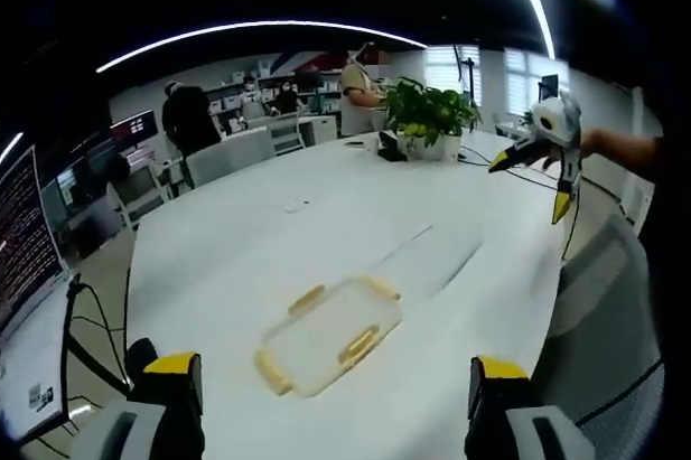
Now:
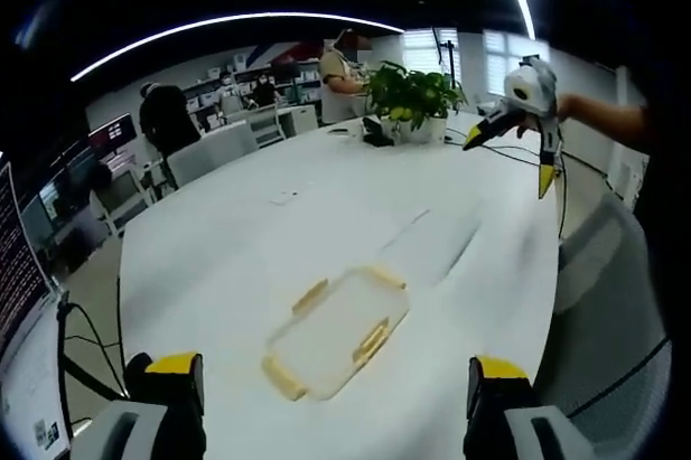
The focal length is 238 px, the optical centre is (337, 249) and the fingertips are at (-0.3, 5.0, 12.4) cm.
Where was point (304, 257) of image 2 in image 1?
[306, 263]
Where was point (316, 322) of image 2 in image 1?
[310, 324]
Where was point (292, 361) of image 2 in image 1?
[283, 358]
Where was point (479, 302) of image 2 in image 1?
[473, 317]
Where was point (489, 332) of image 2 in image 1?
[481, 346]
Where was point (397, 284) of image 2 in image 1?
[391, 295]
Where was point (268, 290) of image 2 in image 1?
[268, 291]
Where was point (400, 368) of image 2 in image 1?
[385, 374]
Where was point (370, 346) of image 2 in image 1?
[357, 350]
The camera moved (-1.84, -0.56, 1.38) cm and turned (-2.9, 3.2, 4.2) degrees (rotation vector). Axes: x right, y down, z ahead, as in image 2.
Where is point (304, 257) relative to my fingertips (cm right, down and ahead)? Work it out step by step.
In image 1: (306, 263)
Lens distortion: too large to triangulate
Estimated depth ≈ 38.5 cm
Right of the camera ≈ -5.5 cm
Down from the camera ≈ 1.5 cm
Offset = (right, down, depth) - fingertips = (-5.5, 1.5, 38.5) - (-0.3, 5.0, 12.4) = (-5.2, -3.5, 26.1) cm
Is that point where the fingertips would close? no
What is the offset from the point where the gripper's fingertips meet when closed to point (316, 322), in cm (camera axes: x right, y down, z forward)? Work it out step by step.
In image 1: (310, 324)
Lens distortion: small
Without the rotation = (310, 324) rotated by (2.9, -3.2, -4.2) degrees = (302, 314)
Parallax in x = 302 - 316 = -14 px
Pixels from centre = 302 - 337 = -35 px
Depth = (focal length × move right - pixels from centre × move ahead) / parallax = (238 × (-1.84) - (-35) × 1.38) / (-14) = (-437.92 - (-48.3)) / (-14) = -389.62 / (-14) = 27.8 cm
Right of the camera ≈ -2.6 cm
Down from the camera ≈ 9.0 cm
Offset = (right, down, depth) - fingertips = (-2.6, 9.0, 27.8) - (-0.3, 5.0, 12.4) = (-2.3, 4.0, 15.4) cm
Is that point where the fingertips would close? no
